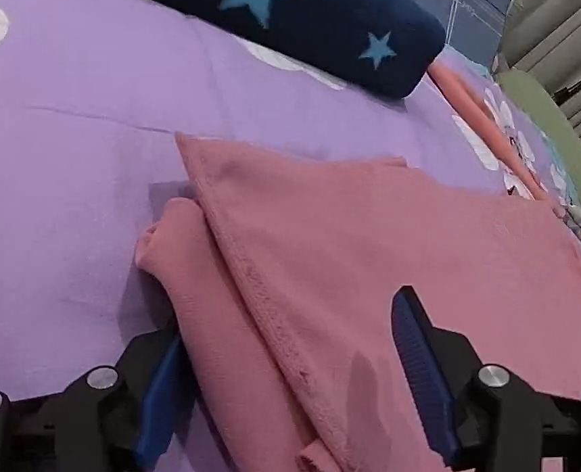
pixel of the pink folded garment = (375, 260)
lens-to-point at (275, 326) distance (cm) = 11.1
